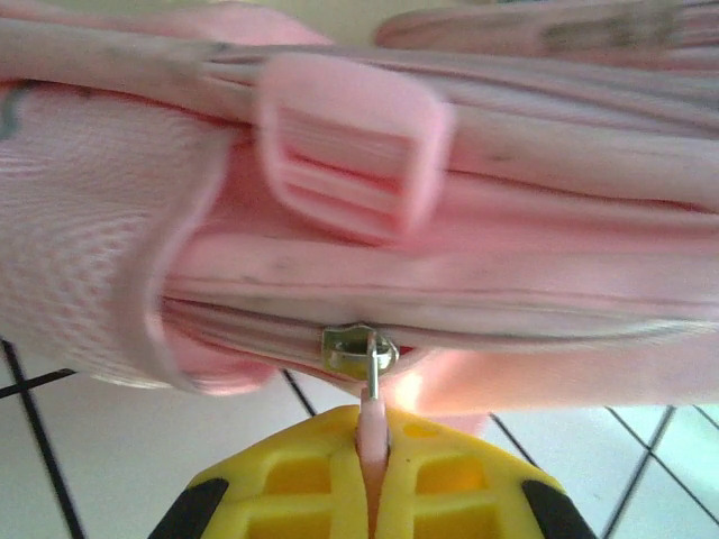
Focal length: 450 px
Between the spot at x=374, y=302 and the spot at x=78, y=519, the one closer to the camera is the spot at x=374, y=302.
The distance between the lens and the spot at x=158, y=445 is 17.6 cm.
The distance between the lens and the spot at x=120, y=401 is 18.1 cm.
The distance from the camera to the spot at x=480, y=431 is 23.1 cm.
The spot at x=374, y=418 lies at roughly 7.7 cm from the camera.
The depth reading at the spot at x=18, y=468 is 15.3 cm.
